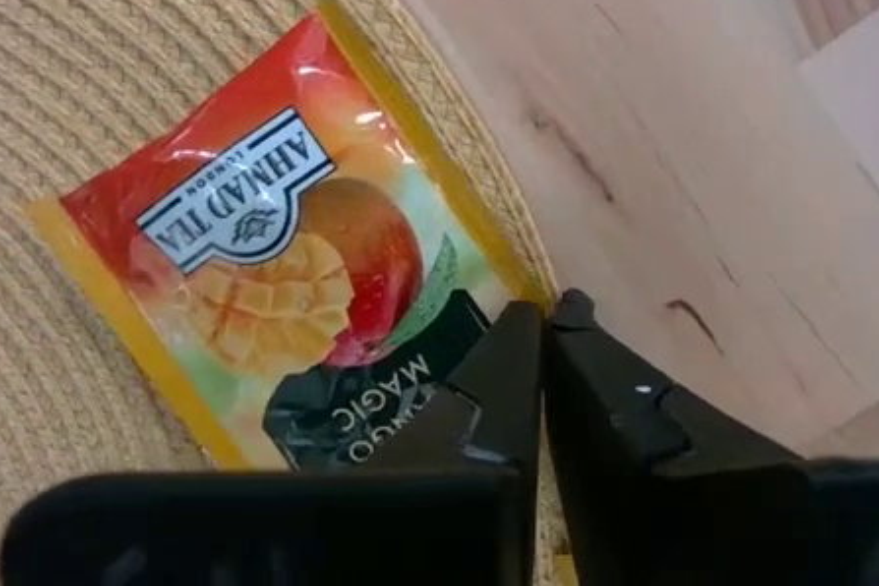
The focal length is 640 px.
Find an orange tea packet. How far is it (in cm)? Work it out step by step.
Location: (286, 254)
Endpoints: (146, 371), (443, 155)
Size in the image = √((443 - 146)² + (371 - 155)²) = 367 px
Physical size ≈ 6.5 cm
Distance = focal length × physical size / size in the image = 640 × 6.5 / 367 = 11.3 cm
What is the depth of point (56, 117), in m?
0.12
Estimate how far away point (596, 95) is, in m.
0.11
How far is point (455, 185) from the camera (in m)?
0.11
